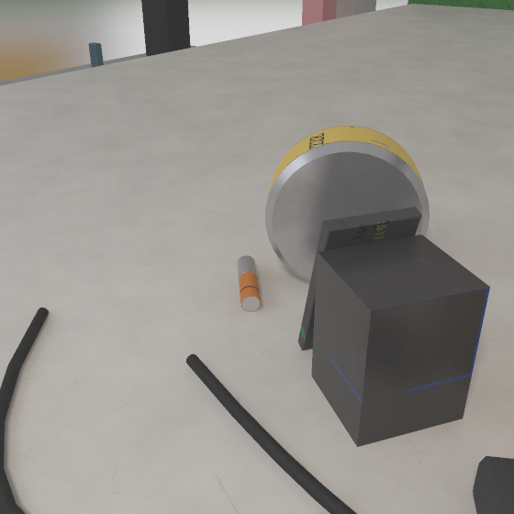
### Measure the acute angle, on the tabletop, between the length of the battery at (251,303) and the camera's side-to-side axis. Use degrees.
86°

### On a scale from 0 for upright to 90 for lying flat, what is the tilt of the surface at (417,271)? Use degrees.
90°

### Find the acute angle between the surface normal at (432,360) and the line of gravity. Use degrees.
90°

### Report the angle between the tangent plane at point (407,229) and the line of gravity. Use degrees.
16°

